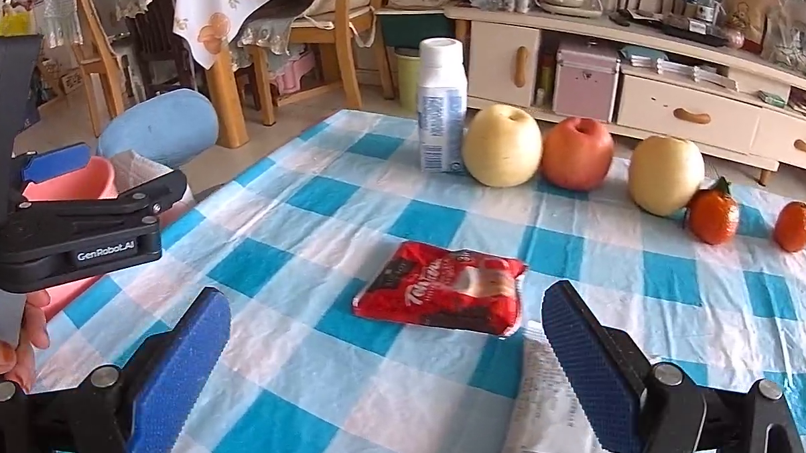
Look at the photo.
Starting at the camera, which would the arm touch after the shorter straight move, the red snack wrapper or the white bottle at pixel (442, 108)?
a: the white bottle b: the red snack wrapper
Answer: b
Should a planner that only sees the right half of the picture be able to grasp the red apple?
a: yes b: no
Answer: a
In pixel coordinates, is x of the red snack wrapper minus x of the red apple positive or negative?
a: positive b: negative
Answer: b
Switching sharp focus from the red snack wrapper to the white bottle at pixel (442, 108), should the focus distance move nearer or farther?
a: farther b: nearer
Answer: a
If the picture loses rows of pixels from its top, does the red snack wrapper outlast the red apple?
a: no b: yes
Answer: b
